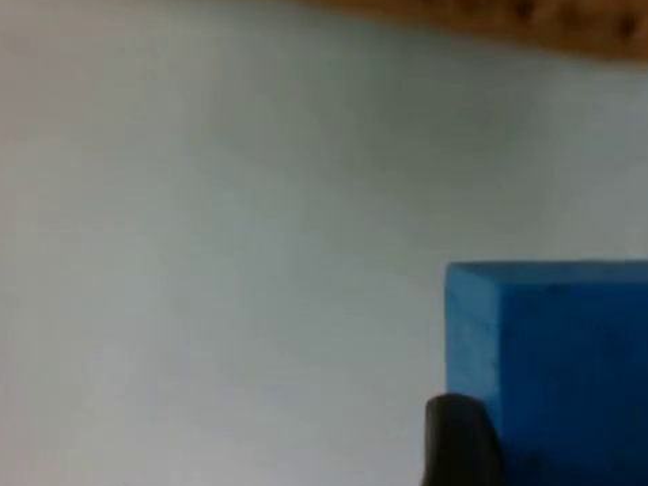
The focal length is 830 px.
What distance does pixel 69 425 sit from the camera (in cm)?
25.2

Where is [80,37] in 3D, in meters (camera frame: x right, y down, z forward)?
(-0.076, -0.065, 0.262)

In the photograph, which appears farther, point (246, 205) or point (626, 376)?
point (246, 205)

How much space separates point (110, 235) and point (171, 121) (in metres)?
0.040

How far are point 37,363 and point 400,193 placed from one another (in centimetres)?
12.1

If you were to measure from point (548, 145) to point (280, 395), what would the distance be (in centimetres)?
11.2

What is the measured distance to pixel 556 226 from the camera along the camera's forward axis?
0.252 m

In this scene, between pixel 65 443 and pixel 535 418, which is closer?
pixel 535 418

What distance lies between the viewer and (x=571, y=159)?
253 millimetres

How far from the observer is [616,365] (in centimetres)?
10.1

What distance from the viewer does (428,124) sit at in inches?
10.07

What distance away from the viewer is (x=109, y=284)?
255mm

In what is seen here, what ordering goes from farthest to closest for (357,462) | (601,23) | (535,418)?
(357,462)
(601,23)
(535,418)

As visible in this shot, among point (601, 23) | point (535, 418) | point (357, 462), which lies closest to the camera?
point (535, 418)

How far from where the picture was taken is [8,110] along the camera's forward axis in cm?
26.1

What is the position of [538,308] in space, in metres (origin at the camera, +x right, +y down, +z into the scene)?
(0.027, 0.008, 0.102)

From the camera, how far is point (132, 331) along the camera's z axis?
25.4cm

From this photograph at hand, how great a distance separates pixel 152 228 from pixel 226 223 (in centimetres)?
2.3

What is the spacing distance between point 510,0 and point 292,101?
0.275 feet

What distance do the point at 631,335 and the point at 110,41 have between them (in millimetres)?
205

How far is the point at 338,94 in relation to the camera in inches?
10.15

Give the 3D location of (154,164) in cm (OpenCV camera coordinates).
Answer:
(-5.3, -2.4, 25.8)

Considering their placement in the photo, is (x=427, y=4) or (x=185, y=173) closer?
(x=427, y=4)
